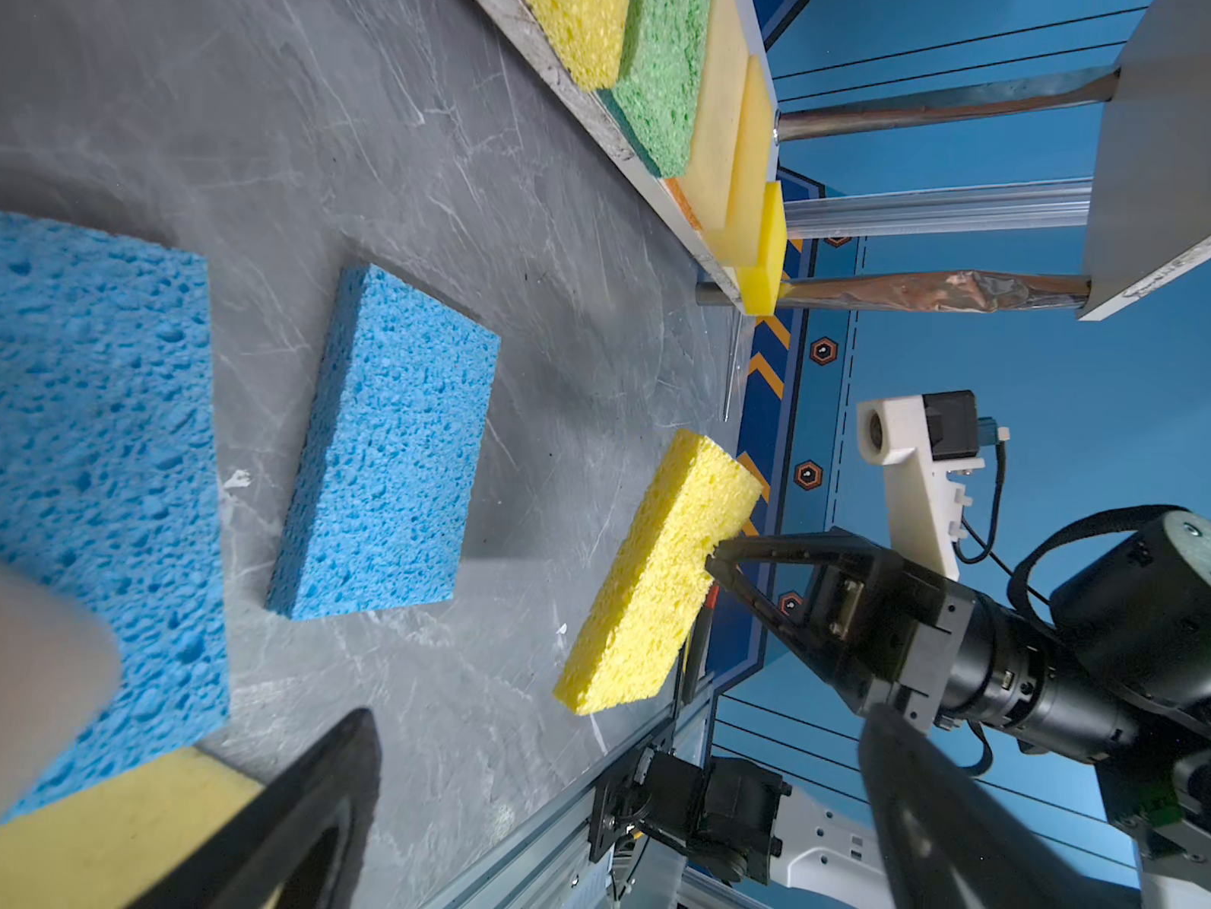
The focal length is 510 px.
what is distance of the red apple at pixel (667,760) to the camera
no red apple in this image
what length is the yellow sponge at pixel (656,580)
12.1cm
